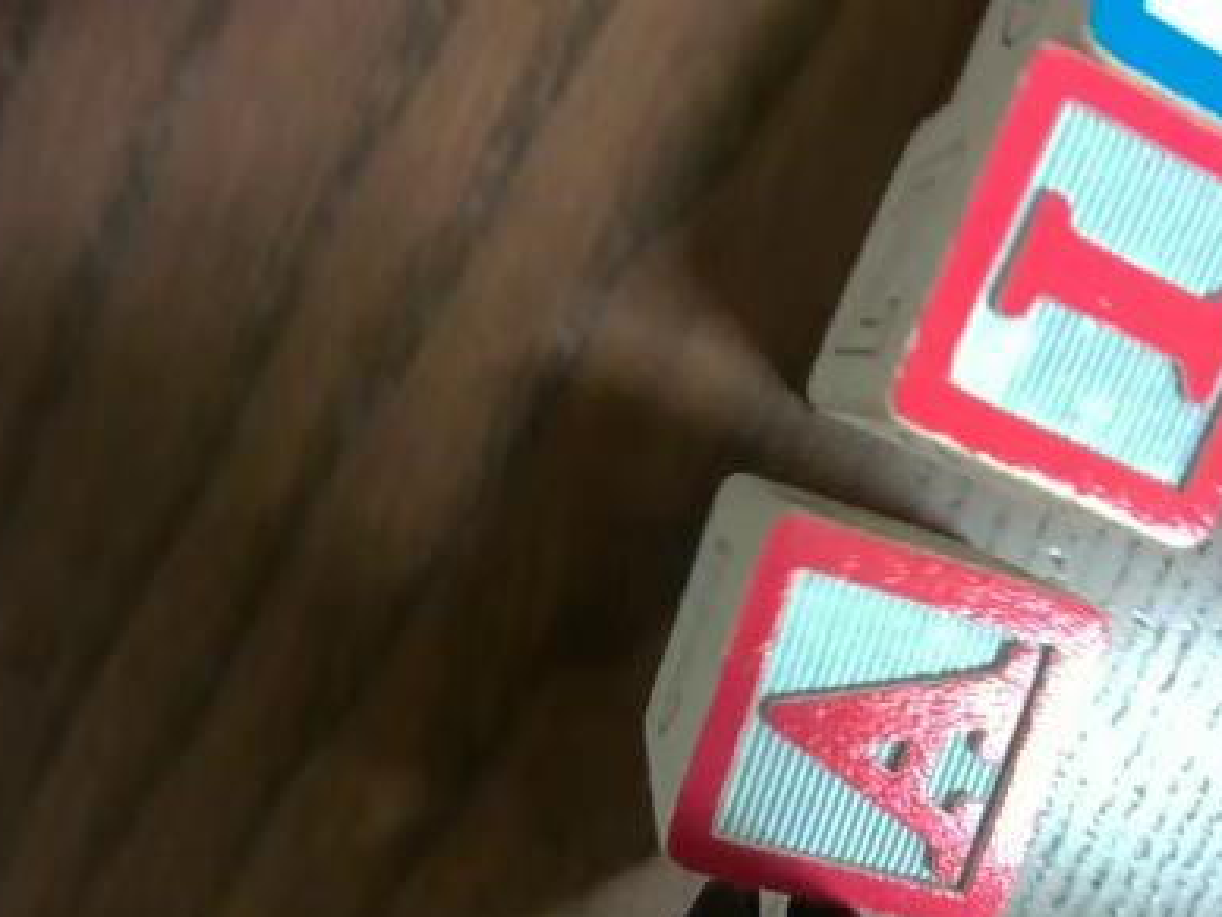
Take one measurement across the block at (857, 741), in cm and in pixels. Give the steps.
True span: about 3.1 cm
Endpoints: (809, 896), (921, 535)
Apparent span = sqrt((921 - 809)^2 + (896 - 535)^2) = 378 px
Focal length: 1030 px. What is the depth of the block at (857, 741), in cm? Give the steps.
Depth = focal length * true span / apparent span = 1030 * 3.1 / 378 = 8.4 cm
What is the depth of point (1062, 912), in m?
0.122
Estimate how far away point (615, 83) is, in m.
0.097
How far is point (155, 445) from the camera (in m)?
0.097
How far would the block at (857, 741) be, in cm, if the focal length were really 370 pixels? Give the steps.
Depth = focal length * true span / apparent span = 370 * 3.1 / 378 = 3.0 cm
